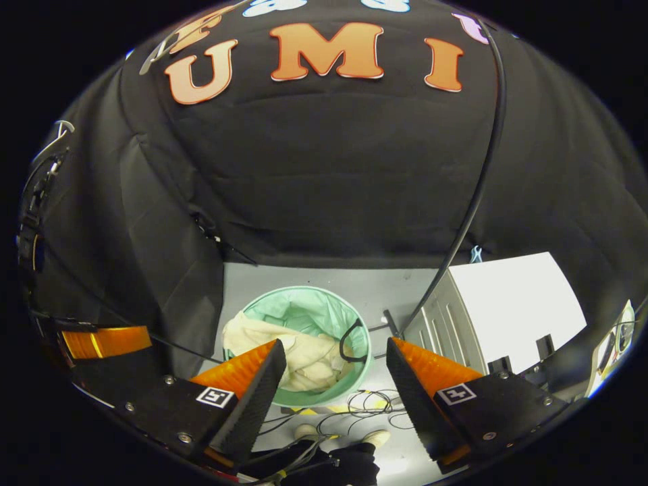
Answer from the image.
> distance from camera to the surface at (323, 244)?
1195 mm.
> Find the hamper and give the pixel.
(298, 307)
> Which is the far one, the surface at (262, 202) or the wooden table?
Not visible.
> Need the camera-distance difference: the surface at (404, 270) minus the white cabinet at (506, 304).
910 mm.
> Relative to the camera, is the surface at (190, 216) farther off than the surface at (439, 328)?
Yes.
